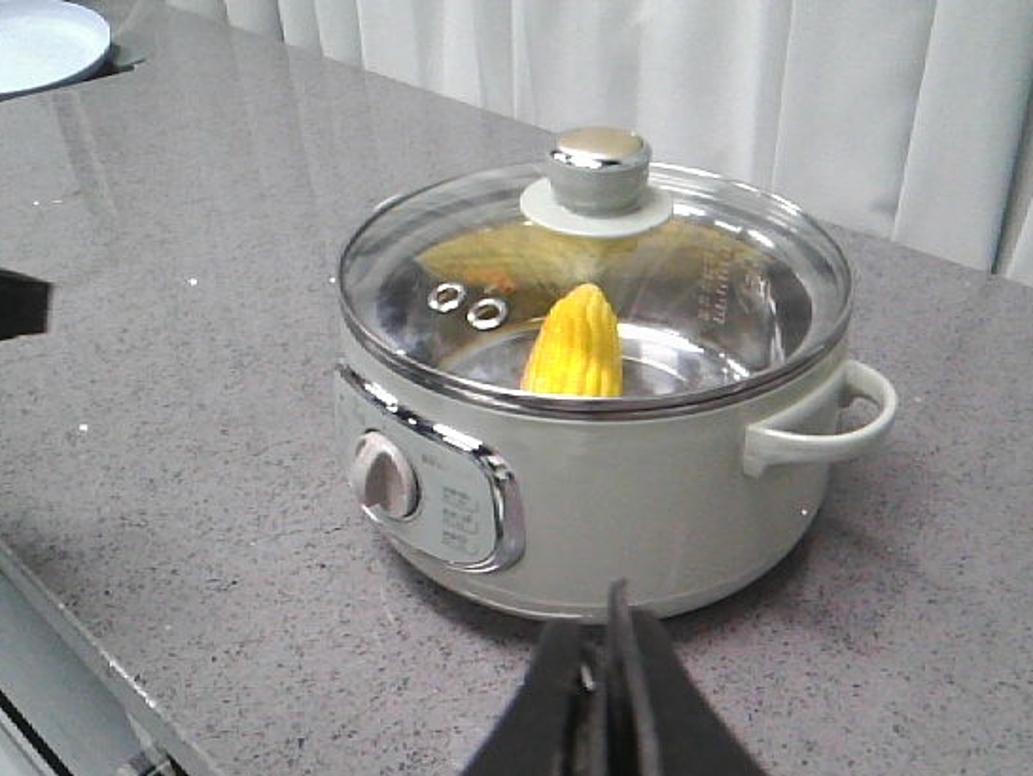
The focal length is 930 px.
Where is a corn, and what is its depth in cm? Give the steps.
Pixel: (576, 343)
Edges: (536, 339), (621, 339)
Apparent size = 621 − 536 = 85 px
Actual size ≈ 4.4 cm
Depth = focal length × actual size / apparent size = 930 × 4.4 / 85 = 48.1 cm
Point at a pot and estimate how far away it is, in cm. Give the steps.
Pixel: (612, 474)
Edges: (337, 387), (894, 394)
Apparent size = √((894 − 337)² + (394 − 387)²) = 557 px
Actual size ≈ 23.4 cm
Depth = focal length × actual size / apparent size = 930 × 23.4 / 557 = 39.1 cm
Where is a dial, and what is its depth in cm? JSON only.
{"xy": [385, 476], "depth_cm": 39.1}
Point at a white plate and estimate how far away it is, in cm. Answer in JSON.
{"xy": [35, 42], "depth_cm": 111.9}
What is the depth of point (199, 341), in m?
0.636
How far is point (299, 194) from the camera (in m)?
0.832
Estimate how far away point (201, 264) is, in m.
0.726
